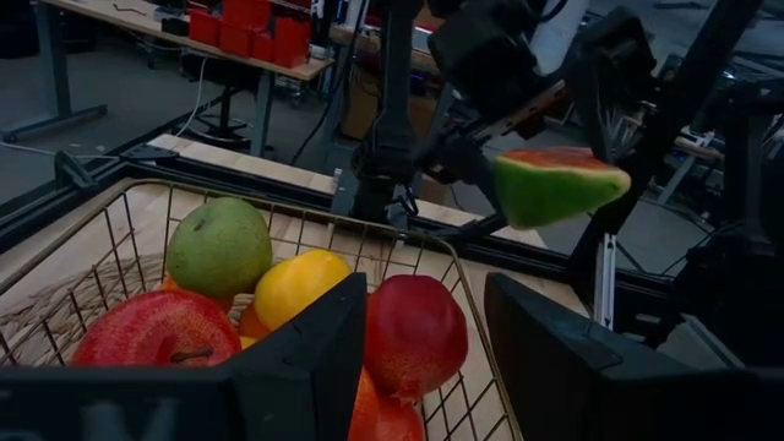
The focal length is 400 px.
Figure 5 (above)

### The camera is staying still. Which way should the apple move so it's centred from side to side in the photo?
right

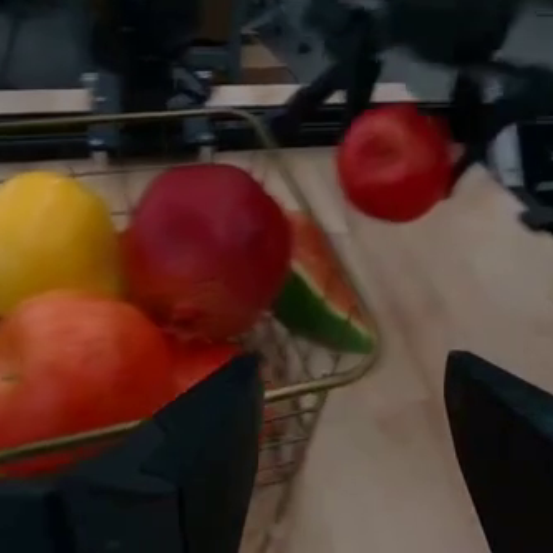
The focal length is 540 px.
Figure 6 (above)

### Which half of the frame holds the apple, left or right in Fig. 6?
right

